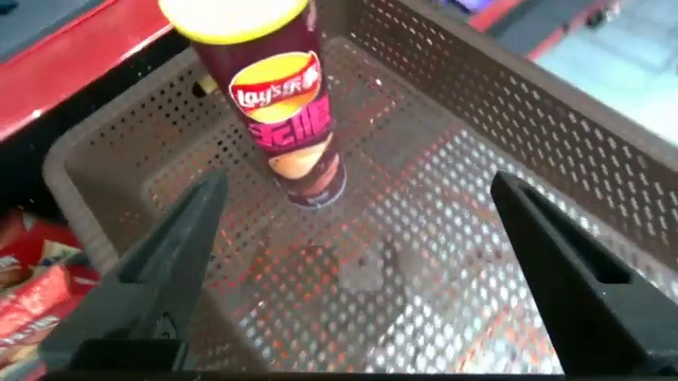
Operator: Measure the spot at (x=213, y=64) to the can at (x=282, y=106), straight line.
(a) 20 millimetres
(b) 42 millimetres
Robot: b
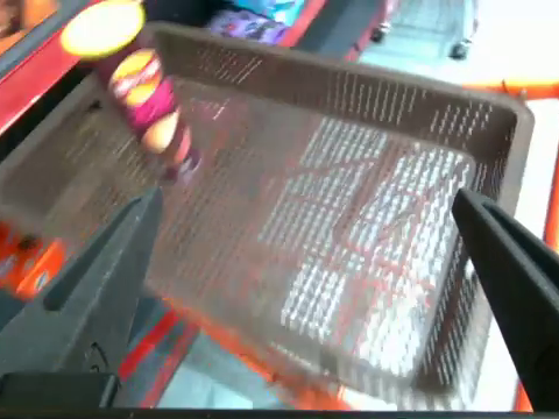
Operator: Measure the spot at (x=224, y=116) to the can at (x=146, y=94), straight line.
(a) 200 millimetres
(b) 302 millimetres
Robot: a
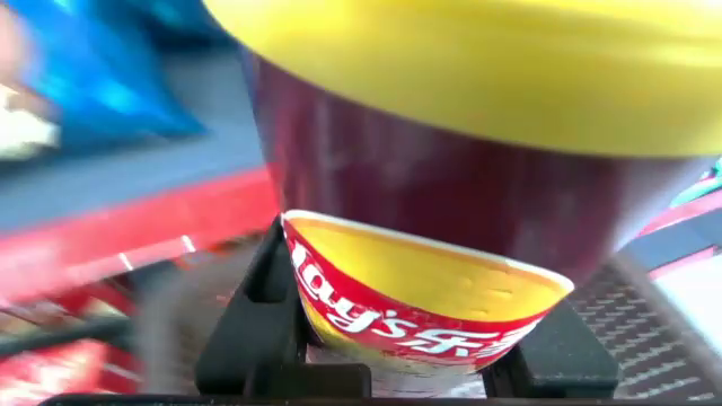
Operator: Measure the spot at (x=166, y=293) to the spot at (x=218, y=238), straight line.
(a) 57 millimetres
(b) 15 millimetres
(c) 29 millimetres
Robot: a
